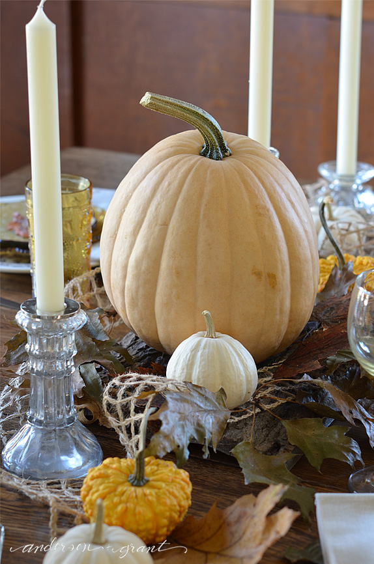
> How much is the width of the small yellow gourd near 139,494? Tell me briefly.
0.077m, roughly.
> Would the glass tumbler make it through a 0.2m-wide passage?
Yes.
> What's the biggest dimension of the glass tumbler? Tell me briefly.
Maybe 0.124m.
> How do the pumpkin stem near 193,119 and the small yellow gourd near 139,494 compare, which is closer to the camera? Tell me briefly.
The small yellow gourd is in front.
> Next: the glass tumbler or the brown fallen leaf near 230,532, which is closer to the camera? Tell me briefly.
Should be the brown fallen leaf.
